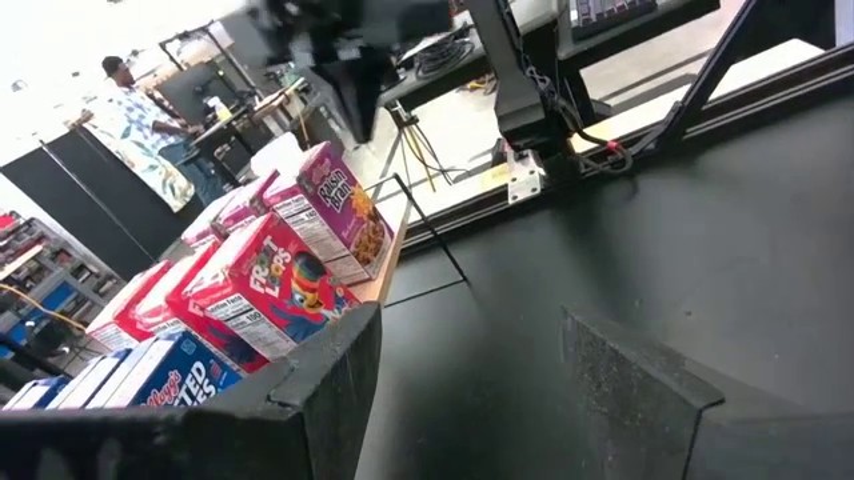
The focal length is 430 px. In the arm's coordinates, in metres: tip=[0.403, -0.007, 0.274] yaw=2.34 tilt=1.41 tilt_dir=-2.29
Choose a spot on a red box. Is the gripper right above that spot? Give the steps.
Red box: pixel (114, 328)
Where the gripper would land: below the image
Offset right in the image ≈ -0.296 m
Offset up in the image ≈ 0.167 m
Image right, in the arm's axes = (cos(yaw), sin(yaw)) = (cos(2.34), sin(2.34)) = (-0.696, 0.718)
Image up, in the arm's axes = (-sin(yaw), cos(yaw)) = (-0.718, -0.696)
Move = offset right × image right + offset up × image up = -0.296 × (-0.696, 0.718) + 0.167 × (-0.718, -0.696) = (0.086, -0.329) m
New position = tip + move = (0.403, -0.007) + (0.086, -0.329) = (0.489, -0.336) m
Length of the move = √(0.086² + (-0.329)²) = 0.340 m
Lined up (within 0.02 m)? 0.340 ≥ 0.02, so no
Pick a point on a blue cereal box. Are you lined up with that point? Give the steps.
Blue cereal box: pixel (179, 375)
Where the gripper would land: below the image
Offset right in the image ≈ -0.170 m
Offset up in the image ≈ 0.071 m
Image right, in the arm's axes = (cos(yaw), sin(yaw)) = (cos(2.34), sin(2.34)) = (-0.696, 0.718)
Image up, in the arm's axes = (-sin(yaw), cos(yaw)) = (-0.718, -0.696)
Move = offset right × image right + offset up × image up = -0.170 × (-0.696, 0.718) + 0.071 × (-0.718, -0.696) = (0.067, -0.171) m
New position = tip + move = (0.403, -0.007) + (0.067, -0.171) = (0.470, -0.178) m
Length of the move = √(0.067² + (-0.171)²) = 0.184 m
Lined up (within 0.02 m)? 0.184 ≥ 0.02, so no
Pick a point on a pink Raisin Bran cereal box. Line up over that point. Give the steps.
Pink Raisin Bran cereal box: pixel (322, 202)
Where the gripper would land: below the image
Offset right in the image ≈ -0.133 m
Offset up in the image ≈ 0.260 m
Image right, in the arm's axes = (cos(yaw), sin(yaw)) = (cos(2.34), sin(2.34)) = (-0.696, 0.718)
Image up, in the arm's axes = (-sin(yaw), cos(yaw)) = (-0.718, -0.696)
Move = offset right × image right + offset up × image up = -0.133 × (-0.696, 0.718) + 0.260 × (-0.718, -0.696) = (-0.094, -0.276) m
New position = tip + move = (0.403, -0.007) + (-0.094, -0.276) = (0.309, -0.283) m
Length of the move = √((-0.094)² + (-0.276)²) = 0.292 m
Lined up before the move (within 0.02 m)? 0.292 ≥ 0.02, so no
